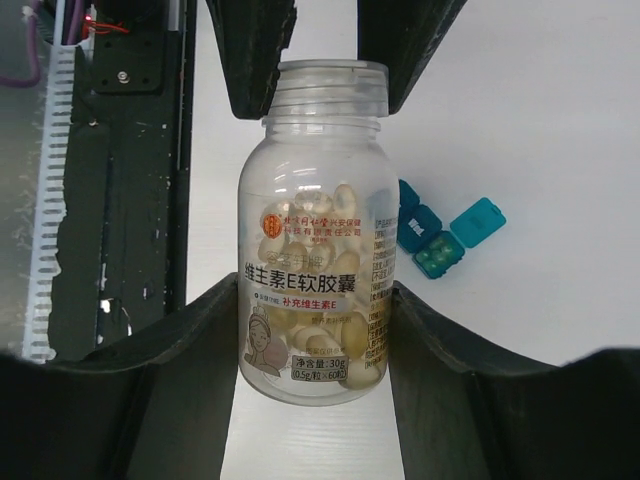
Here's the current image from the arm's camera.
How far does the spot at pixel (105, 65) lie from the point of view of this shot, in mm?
roughly 380 mm
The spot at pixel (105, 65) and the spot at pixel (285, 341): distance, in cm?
roughly 39.3 cm
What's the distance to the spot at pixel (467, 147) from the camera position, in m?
roughly 0.364 m
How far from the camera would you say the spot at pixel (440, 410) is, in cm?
roughly 7.4 cm
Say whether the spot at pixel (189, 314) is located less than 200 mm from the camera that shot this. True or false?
true
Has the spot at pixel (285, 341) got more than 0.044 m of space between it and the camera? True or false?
true
